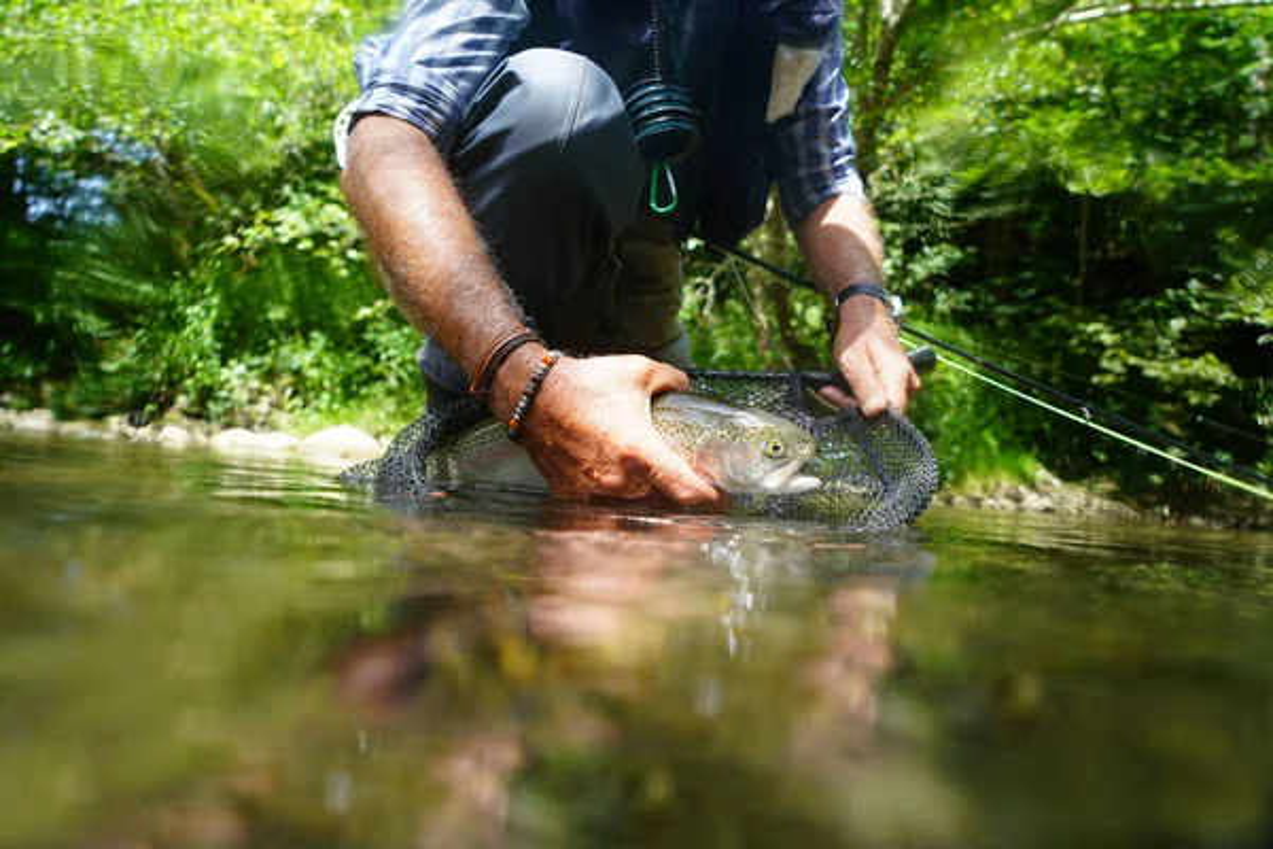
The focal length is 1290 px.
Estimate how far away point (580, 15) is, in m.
1.065
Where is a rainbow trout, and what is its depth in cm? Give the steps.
Location: (673, 419)
Opposite edges: (346, 474), (813, 444)
Size in the image = √((813 - 346)² + (474 - 444)²) = 468 px
Real size ≈ 32.9 cm
Depth = focal length · real size / size in the image = 1290 · 32.9 / 468 = 90.7 cm
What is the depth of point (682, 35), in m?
1.065
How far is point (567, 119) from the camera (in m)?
0.972
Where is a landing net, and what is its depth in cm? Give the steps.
Location: (843, 461)
Opposite edges: (351, 470), (936, 461)
Size in the image = √((936 - 351)² + (470 - 461)²) = 585 px
Real size ≈ 42.3 cm
Depth = focal length · real size / size in the image = 1290 · 42.3 / 585 = 93.3 cm
